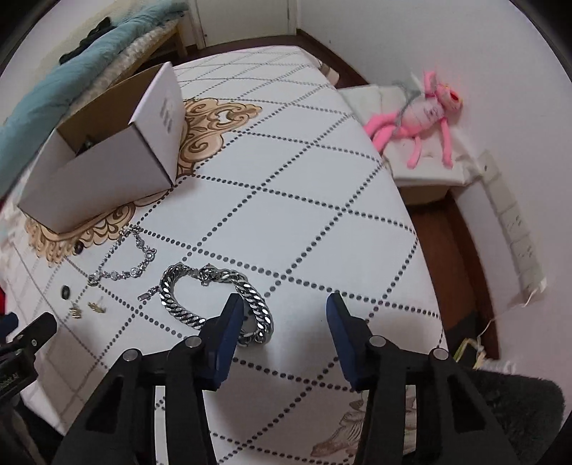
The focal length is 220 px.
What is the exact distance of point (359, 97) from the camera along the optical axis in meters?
0.569

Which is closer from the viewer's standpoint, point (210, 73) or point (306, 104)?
point (306, 104)

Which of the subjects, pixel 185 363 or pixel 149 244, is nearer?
pixel 185 363

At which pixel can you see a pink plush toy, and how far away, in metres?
[425, 114], 0.460 metres

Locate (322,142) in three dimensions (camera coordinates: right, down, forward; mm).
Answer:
(33, -87, 174)

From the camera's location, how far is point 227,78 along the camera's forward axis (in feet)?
0.754

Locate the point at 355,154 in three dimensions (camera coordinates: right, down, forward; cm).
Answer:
(6.0, -7.5, 16.9)

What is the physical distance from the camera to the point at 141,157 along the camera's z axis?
0.394 feet

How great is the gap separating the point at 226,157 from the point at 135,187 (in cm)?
8.1

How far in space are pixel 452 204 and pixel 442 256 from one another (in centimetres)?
18.4

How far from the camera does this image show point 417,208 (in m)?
0.648

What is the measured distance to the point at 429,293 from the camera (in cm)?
12.5

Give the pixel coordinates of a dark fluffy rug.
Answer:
[518,404]

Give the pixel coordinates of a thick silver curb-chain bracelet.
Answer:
(218,304)

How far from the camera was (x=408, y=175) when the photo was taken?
0.458 m

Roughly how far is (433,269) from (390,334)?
0.609 m

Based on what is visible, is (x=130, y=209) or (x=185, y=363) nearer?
(x=185, y=363)

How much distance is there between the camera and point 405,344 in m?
0.114

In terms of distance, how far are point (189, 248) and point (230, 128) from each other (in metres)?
0.121

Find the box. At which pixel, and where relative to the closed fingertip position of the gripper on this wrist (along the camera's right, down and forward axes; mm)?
(104, 178), offset (-139, -86, -8)

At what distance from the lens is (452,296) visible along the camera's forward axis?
1.768 feet
